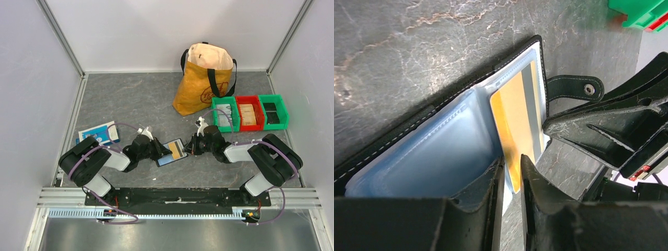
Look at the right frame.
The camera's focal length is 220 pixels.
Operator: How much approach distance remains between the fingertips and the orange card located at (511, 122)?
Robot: About 1.7 cm along the axis.
